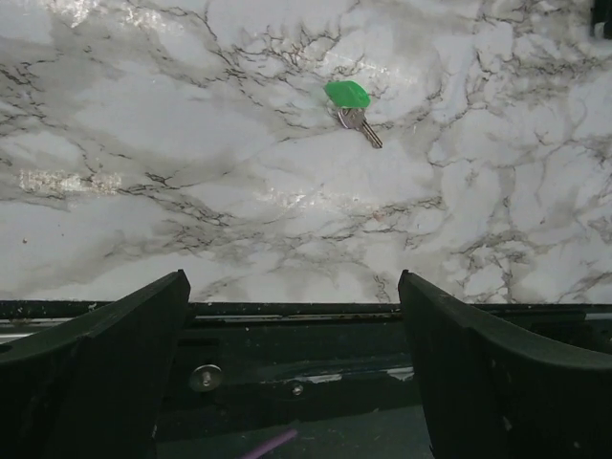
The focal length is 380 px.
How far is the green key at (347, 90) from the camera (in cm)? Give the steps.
True size ≈ 1.9 cm
Opposite edges: (347, 81), (347, 107)
Apparent size = 107 − 81 = 26 px
Distance from the camera = focal length × true size / apparent size = 380 × 1.9 / 26 = 27.8 cm
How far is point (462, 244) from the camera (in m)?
0.40
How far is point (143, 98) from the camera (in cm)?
24.6
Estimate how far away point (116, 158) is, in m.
0.25
